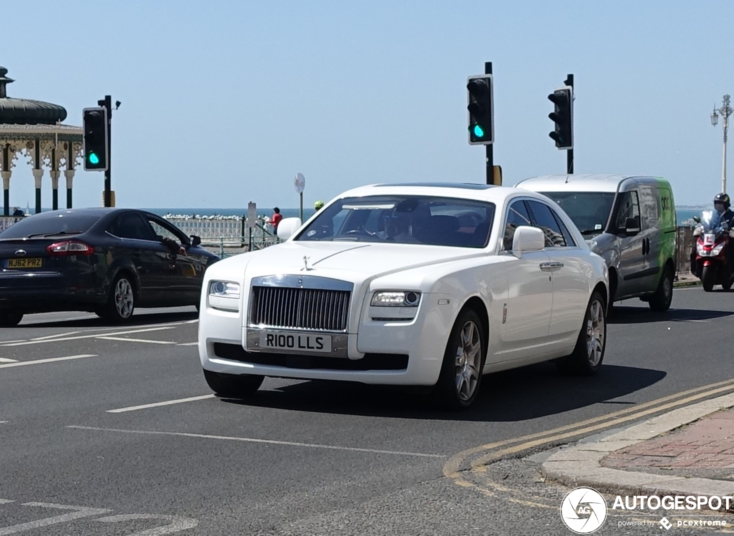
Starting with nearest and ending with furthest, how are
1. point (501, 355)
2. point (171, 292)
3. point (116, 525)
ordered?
point (116, 525) < point (501, 355) < point (171, 292)

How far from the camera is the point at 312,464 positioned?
7676mm

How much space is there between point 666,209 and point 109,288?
8719mm

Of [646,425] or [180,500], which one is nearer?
[180,500]

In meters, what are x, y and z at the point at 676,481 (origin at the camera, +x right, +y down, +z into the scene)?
(1.54, 1.06, 6.79)

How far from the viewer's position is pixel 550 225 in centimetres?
1197

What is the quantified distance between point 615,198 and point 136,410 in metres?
10.6

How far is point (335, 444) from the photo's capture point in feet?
27.4

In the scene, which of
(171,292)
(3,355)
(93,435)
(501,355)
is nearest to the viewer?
(93,435)

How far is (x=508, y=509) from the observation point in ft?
21.3

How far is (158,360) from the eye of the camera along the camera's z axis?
43.1ft

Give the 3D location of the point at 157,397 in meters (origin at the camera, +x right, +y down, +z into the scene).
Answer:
(-1.60, 0.99, 10.46)

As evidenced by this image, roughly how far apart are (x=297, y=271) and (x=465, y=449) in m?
2.03

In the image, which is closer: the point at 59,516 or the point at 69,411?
the point at 59,516

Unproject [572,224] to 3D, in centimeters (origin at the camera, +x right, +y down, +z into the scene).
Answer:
(188, -40, 1250)

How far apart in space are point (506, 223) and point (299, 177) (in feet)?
94.4

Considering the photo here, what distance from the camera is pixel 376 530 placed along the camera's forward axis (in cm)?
603

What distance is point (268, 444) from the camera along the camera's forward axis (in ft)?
27.3

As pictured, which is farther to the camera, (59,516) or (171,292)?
(171,292)

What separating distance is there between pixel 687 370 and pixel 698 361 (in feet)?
2.76

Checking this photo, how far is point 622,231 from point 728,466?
11593mm

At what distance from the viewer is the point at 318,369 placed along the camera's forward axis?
9.48 meters

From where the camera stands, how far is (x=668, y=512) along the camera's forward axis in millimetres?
6367
